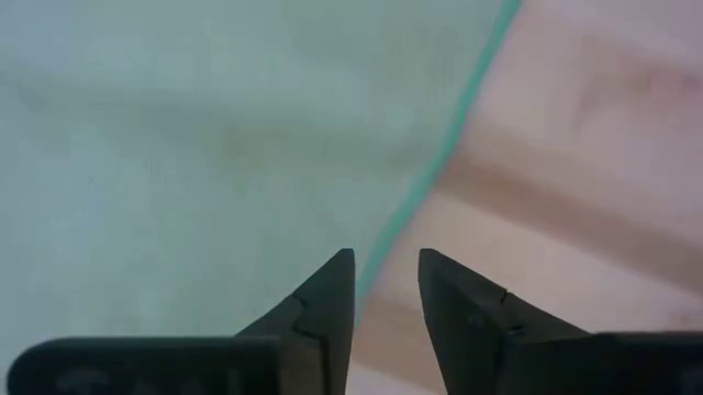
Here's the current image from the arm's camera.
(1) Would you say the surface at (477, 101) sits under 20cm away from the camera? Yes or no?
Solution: yes
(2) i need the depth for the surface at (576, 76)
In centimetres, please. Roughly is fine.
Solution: 15cm
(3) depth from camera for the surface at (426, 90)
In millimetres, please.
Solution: 155mm
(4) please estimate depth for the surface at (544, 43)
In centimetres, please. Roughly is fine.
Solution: 15cm
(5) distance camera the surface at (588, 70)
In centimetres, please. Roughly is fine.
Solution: 15cm
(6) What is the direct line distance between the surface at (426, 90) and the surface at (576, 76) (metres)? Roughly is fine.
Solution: 0.06m
